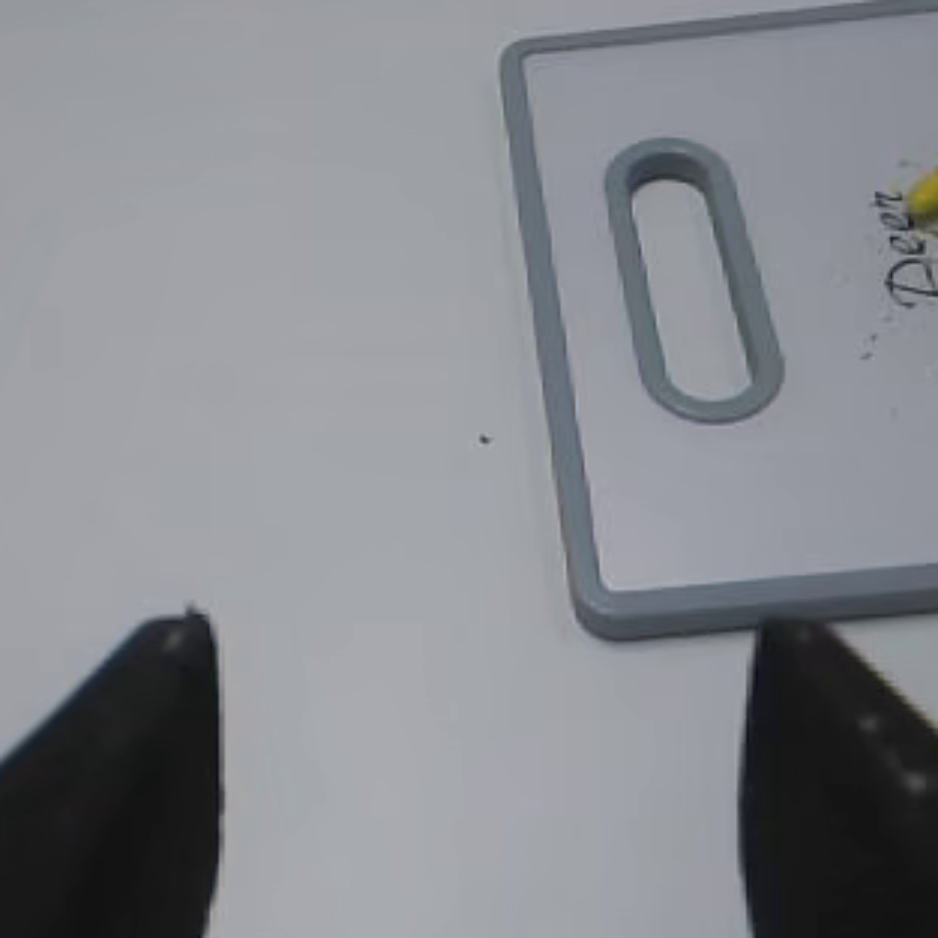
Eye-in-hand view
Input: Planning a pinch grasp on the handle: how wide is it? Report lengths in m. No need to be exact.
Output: Around 0.04 meters.
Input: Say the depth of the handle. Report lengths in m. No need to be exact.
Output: Around 0.47 meters.
